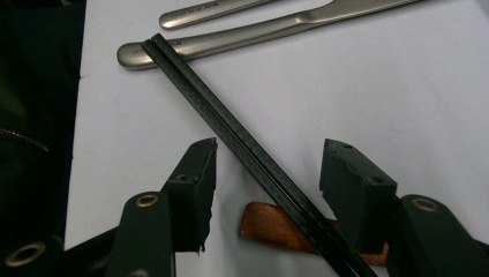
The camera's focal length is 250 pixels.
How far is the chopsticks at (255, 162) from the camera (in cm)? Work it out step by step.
Real span ≈ 1.1 cm
Endpoints: (248, 169), (267, 152)
Span in pixels = sqrt((267 - 248)^2 + (169 - 152)^2) = 25 px
Distance from the camera = focal length * real span / span in pixels = 250 * 1.1 / 25 = 11.0 cm
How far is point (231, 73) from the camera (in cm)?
14.0
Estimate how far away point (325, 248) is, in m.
0.098
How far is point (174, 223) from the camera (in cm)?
6.6
